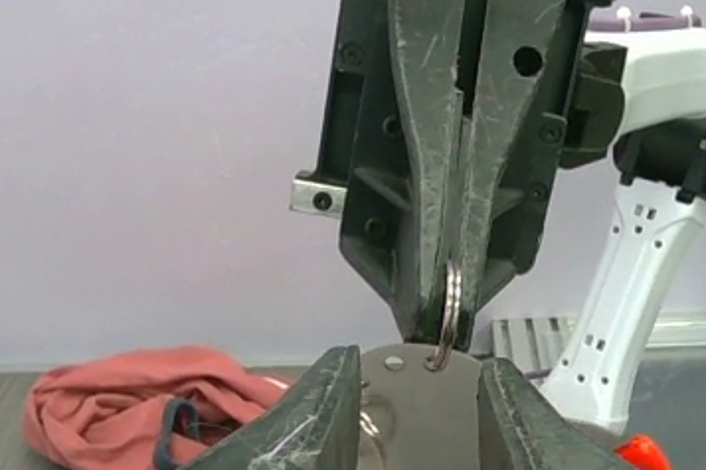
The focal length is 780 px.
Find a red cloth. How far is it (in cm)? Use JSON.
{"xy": [95, 413], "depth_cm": 74.3}
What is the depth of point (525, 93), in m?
0.19
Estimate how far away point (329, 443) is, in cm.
10.1
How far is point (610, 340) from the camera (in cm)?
58.0
